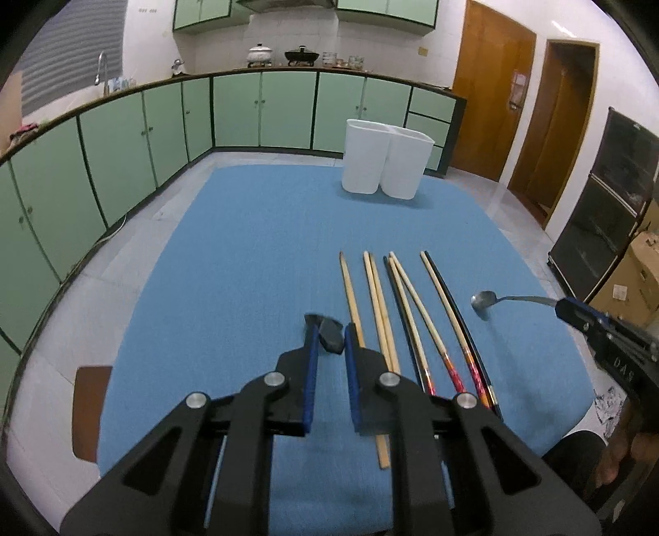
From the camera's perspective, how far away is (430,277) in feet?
0.98

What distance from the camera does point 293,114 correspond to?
1775mm

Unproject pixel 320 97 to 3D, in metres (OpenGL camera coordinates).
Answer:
(-0.086, 1.358, -1.659)

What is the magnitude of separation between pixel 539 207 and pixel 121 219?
3.79m

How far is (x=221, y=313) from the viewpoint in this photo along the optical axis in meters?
0.23

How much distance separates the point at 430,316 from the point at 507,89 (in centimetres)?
297.3

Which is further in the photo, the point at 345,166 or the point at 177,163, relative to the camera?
the point at 177,163

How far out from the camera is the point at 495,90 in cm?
169.8

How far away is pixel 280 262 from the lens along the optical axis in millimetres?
291

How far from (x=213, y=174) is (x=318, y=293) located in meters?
0.38

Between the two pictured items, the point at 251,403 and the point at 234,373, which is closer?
the point at 251,403

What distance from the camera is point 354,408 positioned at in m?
0.07

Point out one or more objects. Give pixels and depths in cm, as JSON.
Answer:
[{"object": "metal spoon", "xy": [486, 298], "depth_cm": 26.3}]

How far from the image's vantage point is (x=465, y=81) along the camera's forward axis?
172.9 cm

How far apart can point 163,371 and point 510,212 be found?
2449 millimetres

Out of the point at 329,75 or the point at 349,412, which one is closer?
the point at 349,412

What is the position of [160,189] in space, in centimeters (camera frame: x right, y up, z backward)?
(-121.5, 58.2, -144.1)

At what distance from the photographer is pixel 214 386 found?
0.580 feet
